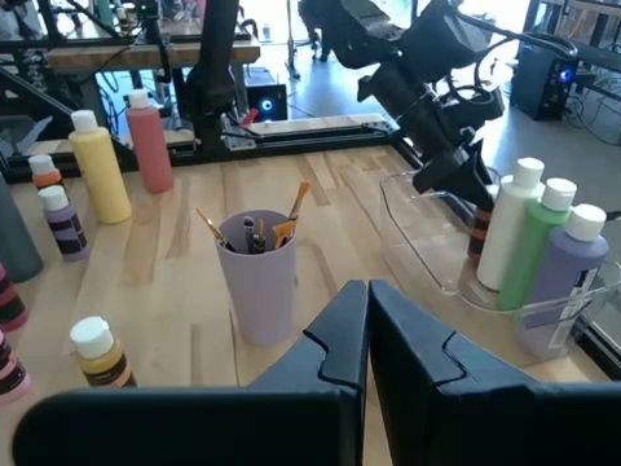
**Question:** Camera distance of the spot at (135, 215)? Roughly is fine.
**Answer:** about 66 centimeters

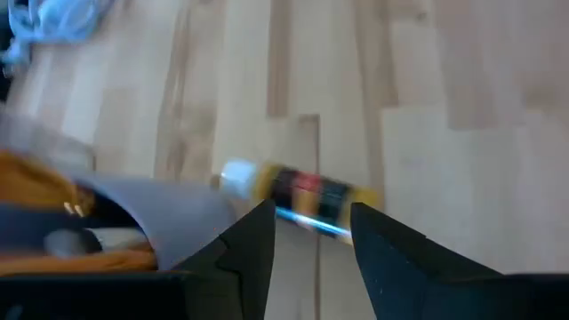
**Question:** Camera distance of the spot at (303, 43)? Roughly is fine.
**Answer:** about 24 centimeters

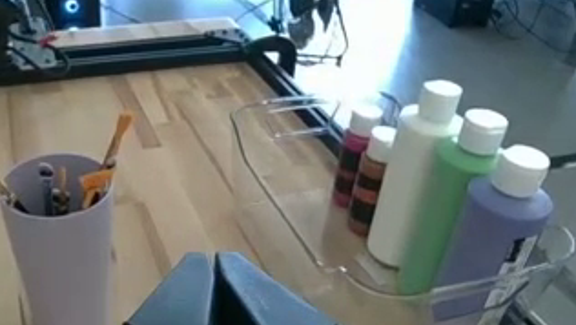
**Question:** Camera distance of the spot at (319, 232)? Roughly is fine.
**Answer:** about 57 centimeters

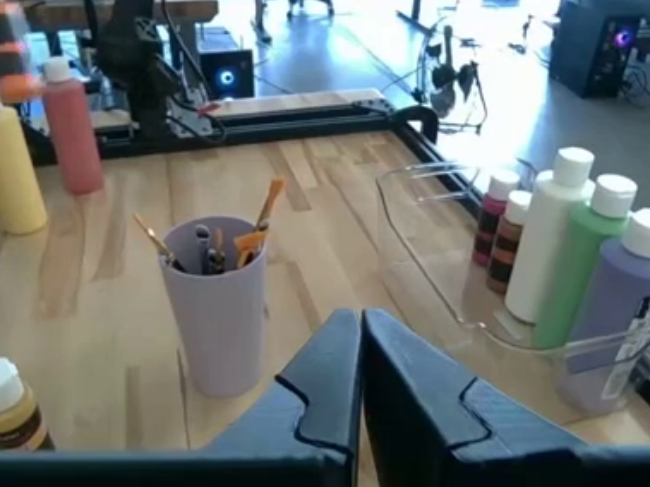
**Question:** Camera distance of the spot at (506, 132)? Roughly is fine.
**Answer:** about 283 centimeters

